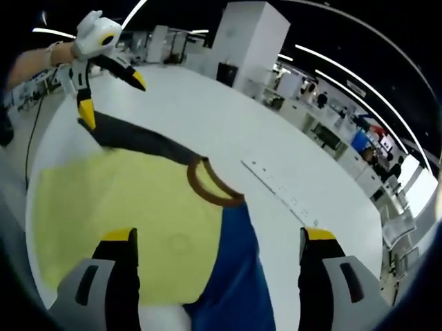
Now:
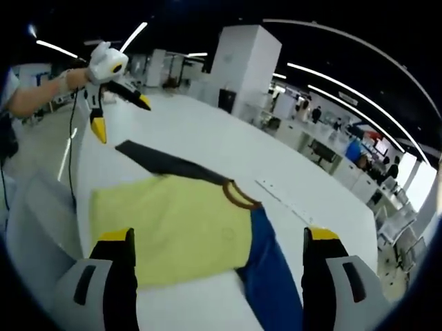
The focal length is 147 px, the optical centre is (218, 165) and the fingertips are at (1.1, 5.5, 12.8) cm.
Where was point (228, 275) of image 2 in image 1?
[169, 313]
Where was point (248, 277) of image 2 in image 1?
[198, 317]
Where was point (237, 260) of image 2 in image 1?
[187, 290]
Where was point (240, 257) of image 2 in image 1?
[193, 286]
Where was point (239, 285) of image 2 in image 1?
[184, 325]
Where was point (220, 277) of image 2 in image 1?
[155, 313]
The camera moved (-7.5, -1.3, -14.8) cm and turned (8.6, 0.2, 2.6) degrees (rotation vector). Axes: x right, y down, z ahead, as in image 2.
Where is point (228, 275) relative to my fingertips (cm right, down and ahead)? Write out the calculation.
Same point in image 1: (169, 313)
Lens distortion: too large to triangulate
Estimated depth ≈ 23.0 cm
Right of the camera ≈ 2.1 cm
Down from the camera ≈ 21.8 cm
Offset = (right, down, depth) − fingertips = (2.1, 21.8, 23.0) − (1.1, 5.5, 12.8) = (1.0, 16.3, 10.2) cm
Between the fingers? no
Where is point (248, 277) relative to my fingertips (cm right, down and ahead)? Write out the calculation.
Same point in image 1: (198, 317)
Lens distortion: too large to triangulate
Estimated depth ≈ 22.1 cm
Right of the camera ≈ 5.9 cm
Down from the camera ≈ 22.0 cm
Offset = (right, down, depth) − fingertips = (5.9, 22.0, 22.1) − (1.1, 5.5, 12.8) = (4.8, 16.5, 9.3) cm
Between the fingers? no
